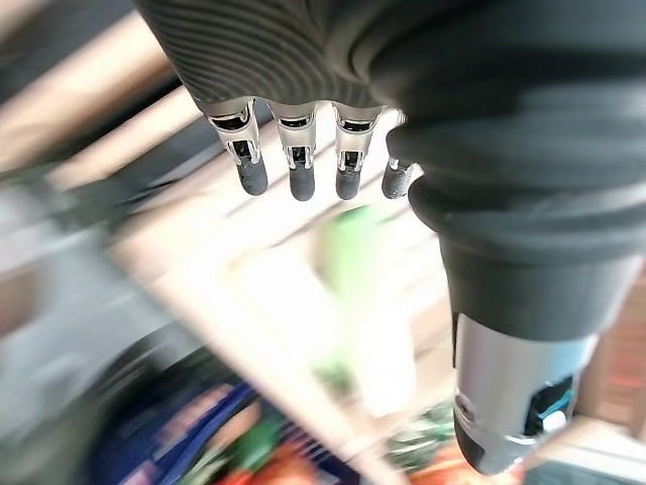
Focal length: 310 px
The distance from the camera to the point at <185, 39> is 7.0 cm.
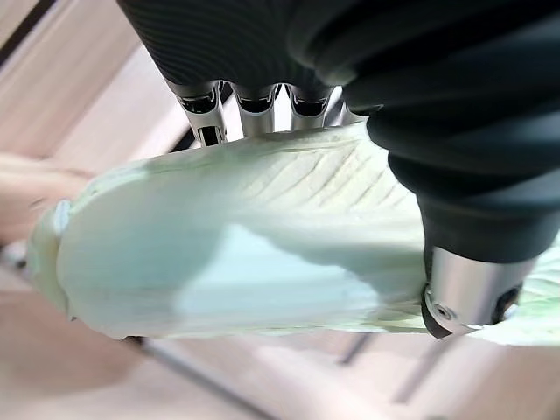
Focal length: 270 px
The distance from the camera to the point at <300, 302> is 11.5 cm.
